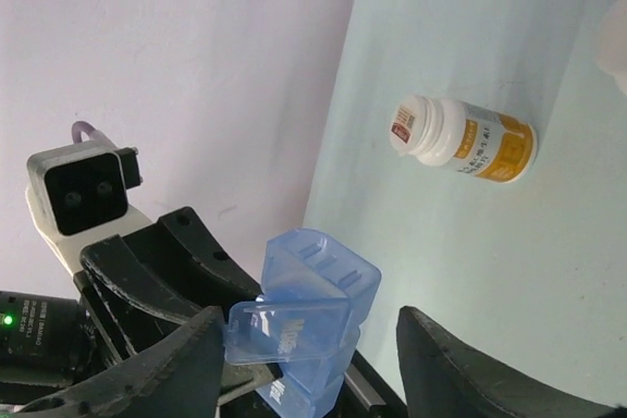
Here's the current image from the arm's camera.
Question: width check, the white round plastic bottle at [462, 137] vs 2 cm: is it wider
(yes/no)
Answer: Yes

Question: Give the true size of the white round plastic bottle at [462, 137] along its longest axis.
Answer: Roughly 11.2 cm

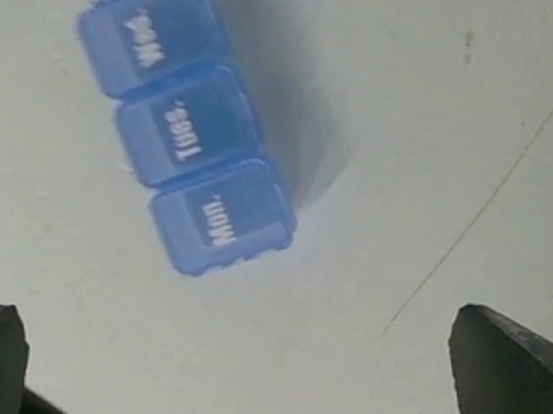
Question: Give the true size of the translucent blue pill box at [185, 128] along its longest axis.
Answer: Roughly 3.9 cm

